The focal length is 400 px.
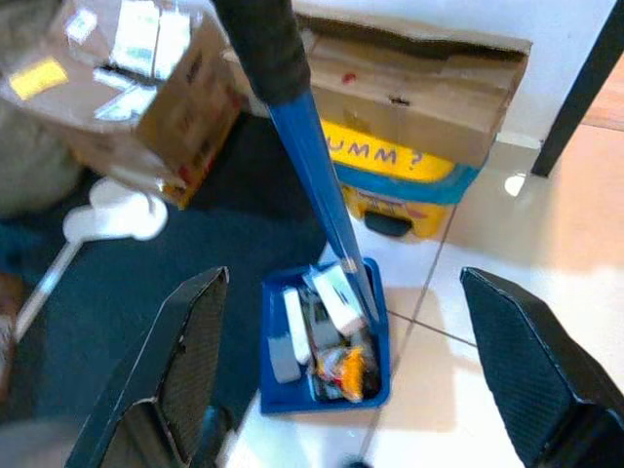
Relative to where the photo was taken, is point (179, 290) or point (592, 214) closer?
point (179, 290)

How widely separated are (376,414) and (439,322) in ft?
0.701

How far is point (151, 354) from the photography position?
73 millimetres

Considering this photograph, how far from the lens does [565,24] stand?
0.509 m

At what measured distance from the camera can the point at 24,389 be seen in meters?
0.923

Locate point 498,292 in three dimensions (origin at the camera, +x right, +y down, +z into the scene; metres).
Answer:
(0.044, 0.014, 0.092)

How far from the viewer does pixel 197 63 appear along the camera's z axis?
81.3 cm

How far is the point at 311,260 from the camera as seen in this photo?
88.3 cm

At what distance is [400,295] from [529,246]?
0.278 metres

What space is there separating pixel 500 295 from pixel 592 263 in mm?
826

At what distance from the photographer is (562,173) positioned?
826 mm

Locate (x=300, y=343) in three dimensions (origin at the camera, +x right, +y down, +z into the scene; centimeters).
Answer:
(-2.1, 22.0, 77.7)

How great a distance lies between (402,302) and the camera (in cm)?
80.7

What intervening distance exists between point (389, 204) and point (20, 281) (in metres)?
0.976

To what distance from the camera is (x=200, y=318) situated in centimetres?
8.7

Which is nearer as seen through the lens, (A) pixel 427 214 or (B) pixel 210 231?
(A) pixel 427 214

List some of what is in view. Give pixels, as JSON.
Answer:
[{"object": "blue handle", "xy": [318, 185]}]

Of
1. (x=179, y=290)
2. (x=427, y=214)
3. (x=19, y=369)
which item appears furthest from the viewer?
(x=19, y=369)
